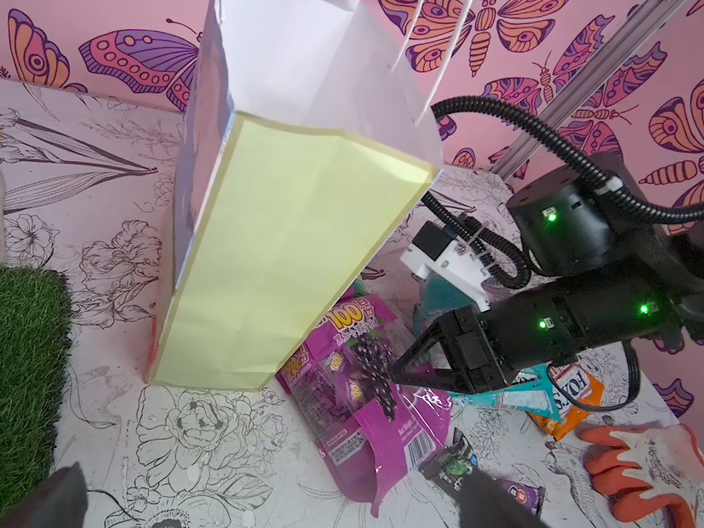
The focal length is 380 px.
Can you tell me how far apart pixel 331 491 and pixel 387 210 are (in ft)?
0.864

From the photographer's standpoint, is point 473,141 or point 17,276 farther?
point 473,141

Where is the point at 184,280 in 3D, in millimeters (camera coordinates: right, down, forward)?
(-101, 9, 214)

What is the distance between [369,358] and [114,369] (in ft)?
0.779

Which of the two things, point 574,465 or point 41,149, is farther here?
point 574,465

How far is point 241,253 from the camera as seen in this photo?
0.208 metres

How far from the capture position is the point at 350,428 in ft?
1.094

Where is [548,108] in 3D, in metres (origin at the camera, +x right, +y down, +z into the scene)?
(0.400, -0.308, 0.935)

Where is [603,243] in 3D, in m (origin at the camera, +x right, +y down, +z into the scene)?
(0.162, -0.012, 0.300)

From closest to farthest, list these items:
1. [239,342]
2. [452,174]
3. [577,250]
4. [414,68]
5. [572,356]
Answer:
[239,342]
[577,250]
[572,356]
[414,68]
[452,174]

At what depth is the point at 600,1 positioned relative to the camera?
782 mm

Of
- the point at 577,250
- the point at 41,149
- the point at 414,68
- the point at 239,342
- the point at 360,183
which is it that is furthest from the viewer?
the point at 414,68

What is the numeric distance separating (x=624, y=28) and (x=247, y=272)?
0.920m

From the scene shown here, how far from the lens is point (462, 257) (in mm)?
371

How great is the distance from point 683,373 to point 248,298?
2.667ft

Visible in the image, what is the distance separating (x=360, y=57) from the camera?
0.312 metres

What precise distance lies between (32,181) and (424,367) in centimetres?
45.8

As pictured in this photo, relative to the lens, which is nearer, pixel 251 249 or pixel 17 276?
pixel 251 249

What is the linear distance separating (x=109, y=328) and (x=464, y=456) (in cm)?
37.2

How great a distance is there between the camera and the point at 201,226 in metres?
0.186

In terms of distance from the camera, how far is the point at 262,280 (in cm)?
23.0

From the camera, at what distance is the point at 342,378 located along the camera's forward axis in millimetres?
351

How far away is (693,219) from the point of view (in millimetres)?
290
